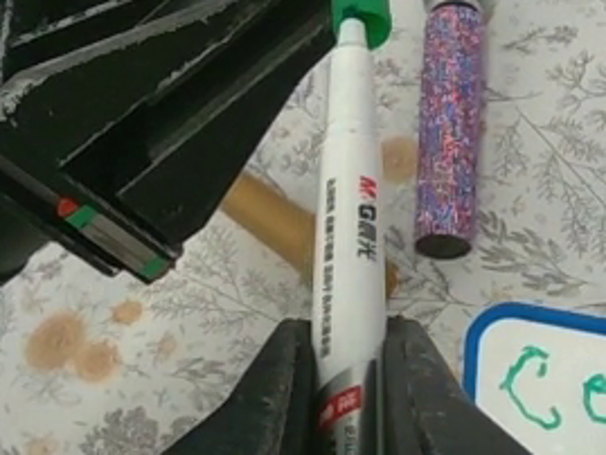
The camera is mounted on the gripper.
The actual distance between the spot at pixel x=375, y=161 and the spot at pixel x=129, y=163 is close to 3 in.
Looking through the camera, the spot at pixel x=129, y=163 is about 9 in away.
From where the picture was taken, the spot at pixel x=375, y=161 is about 6 in away.
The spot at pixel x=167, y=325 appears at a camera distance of 26 in.
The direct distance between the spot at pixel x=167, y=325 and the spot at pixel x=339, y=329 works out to 21 in.
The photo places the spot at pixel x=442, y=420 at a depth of 4 in.
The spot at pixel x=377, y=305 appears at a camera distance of 5 in.
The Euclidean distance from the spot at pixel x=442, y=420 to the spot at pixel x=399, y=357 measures 1 in.
